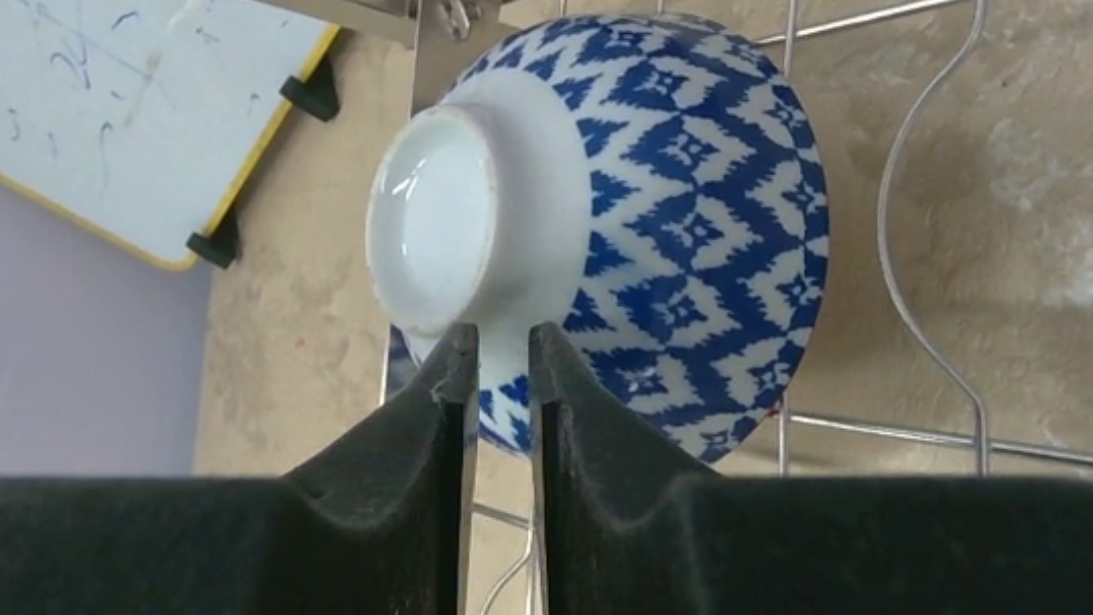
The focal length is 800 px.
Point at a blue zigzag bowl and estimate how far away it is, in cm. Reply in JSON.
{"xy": [679, 226], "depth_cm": 14.8}
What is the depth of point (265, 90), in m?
0.454
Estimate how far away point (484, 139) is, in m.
0.154
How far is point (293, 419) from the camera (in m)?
0.447
